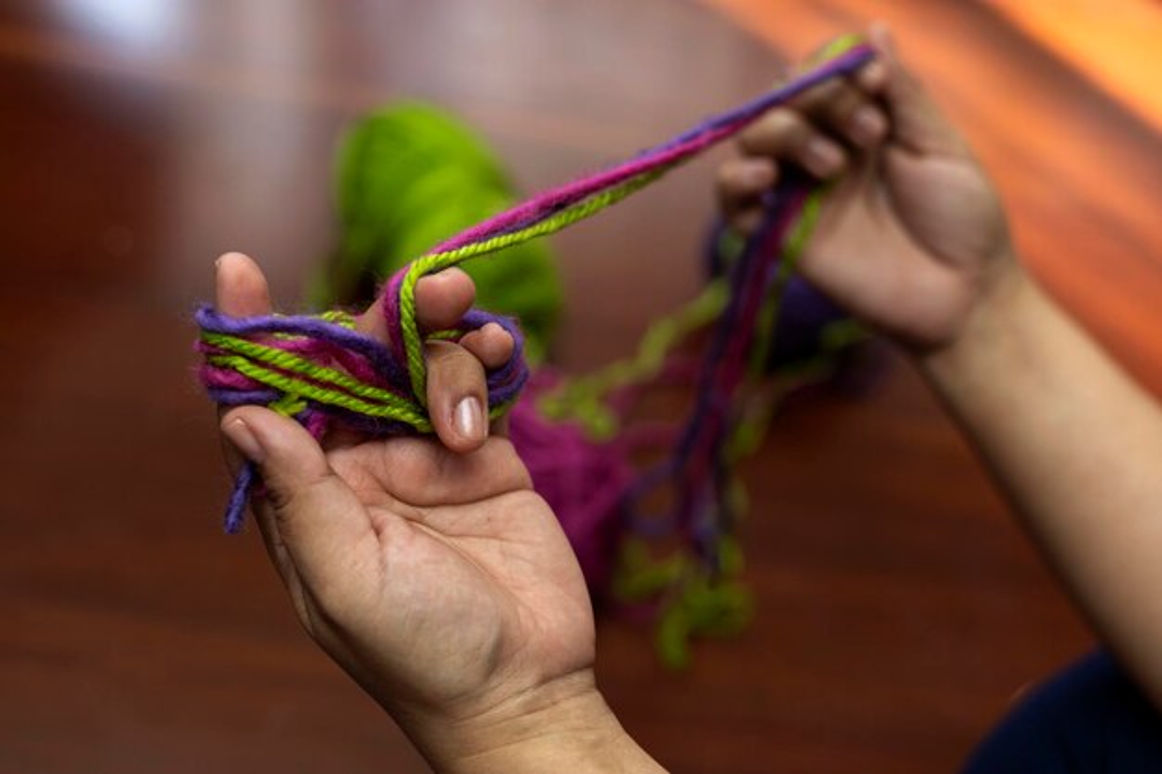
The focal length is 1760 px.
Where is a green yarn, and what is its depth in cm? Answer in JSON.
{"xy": [427, 206], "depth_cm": 67.9}
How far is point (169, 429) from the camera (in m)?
0.658
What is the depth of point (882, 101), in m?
0.516
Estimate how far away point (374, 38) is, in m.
0.852
